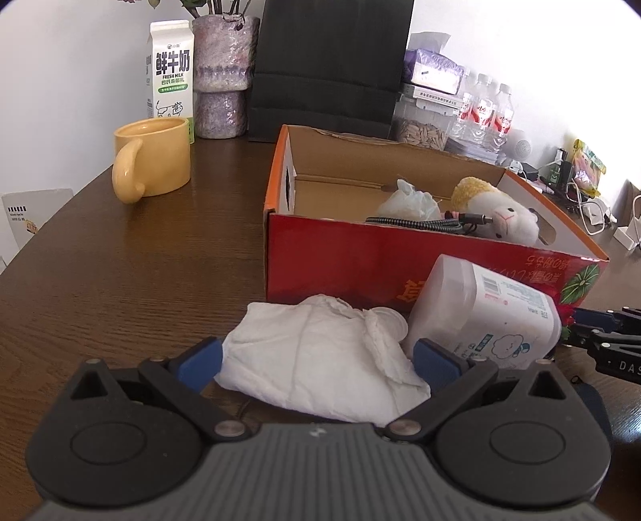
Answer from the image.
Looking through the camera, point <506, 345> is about 13.6 cm away.
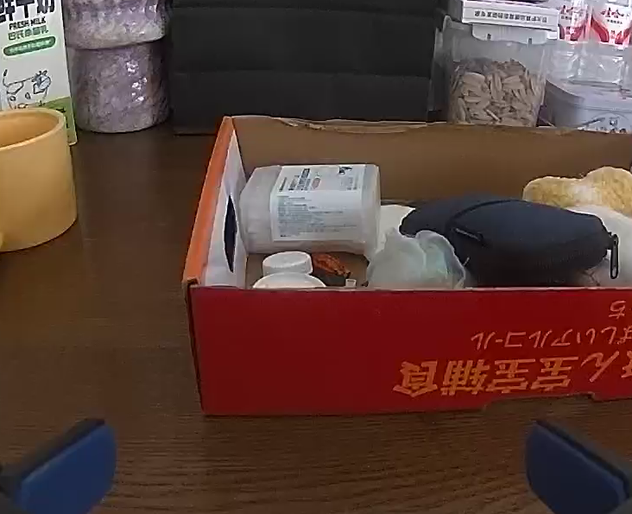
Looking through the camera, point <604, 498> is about 9.6 cm away.
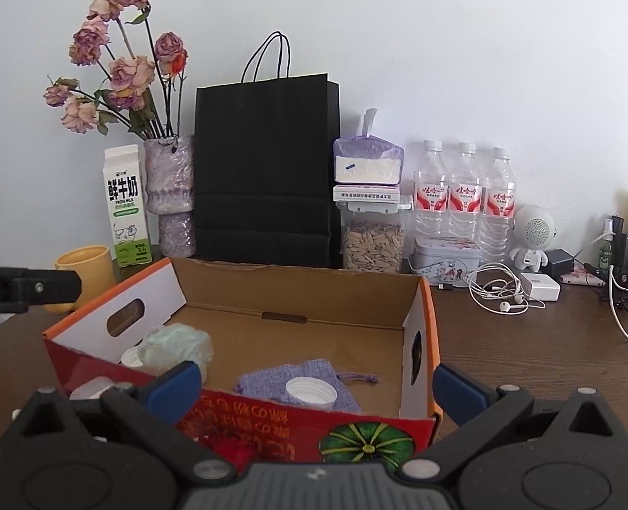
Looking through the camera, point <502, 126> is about 55.4 cm away.
